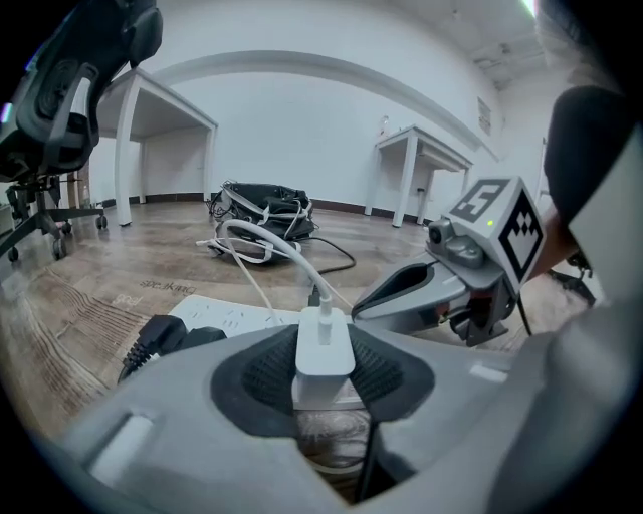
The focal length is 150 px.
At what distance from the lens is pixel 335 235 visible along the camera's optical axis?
608mm

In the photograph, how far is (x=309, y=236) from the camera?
513 mm

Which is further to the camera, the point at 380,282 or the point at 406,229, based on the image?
the point at 406,229

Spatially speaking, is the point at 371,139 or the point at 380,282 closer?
the point at 380,282

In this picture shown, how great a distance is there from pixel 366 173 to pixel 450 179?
1324mm

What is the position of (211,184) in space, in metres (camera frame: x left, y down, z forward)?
(1.064, -0.674, 1.211)

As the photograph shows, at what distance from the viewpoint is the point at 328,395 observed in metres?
0.087

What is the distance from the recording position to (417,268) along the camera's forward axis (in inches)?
5.81

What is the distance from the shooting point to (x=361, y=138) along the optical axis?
4.165ft

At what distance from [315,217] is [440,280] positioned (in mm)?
907

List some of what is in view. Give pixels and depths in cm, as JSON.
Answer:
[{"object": "small white block-shaped charger", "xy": [325, 346], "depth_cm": 8.1}]

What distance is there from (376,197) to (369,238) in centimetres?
111.8

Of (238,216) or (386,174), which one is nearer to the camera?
(238,216)

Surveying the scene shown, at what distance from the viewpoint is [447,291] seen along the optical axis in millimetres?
96

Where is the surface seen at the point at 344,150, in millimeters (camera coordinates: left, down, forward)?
(-220, -1007, 1302)

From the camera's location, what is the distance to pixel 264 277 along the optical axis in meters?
0.266

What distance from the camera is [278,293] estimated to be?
0.758ft

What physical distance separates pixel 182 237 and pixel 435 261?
0.615 meters
